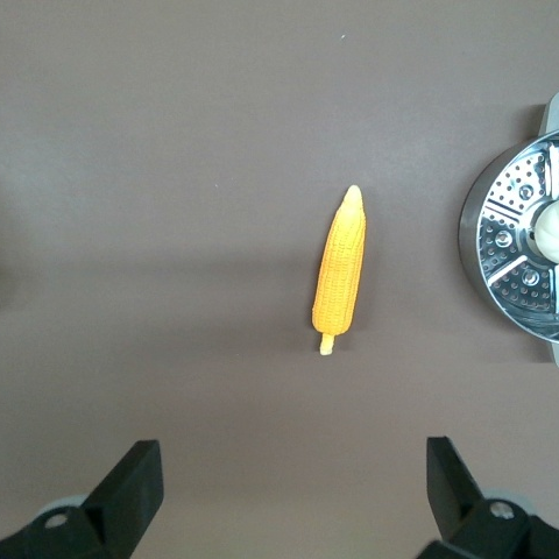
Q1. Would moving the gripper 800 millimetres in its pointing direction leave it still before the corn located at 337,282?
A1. no

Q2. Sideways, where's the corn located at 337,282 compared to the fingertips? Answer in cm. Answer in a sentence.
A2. The lateral shift required before the jaws line up with the corn located at 337,282 is 2.8 centimetres right.

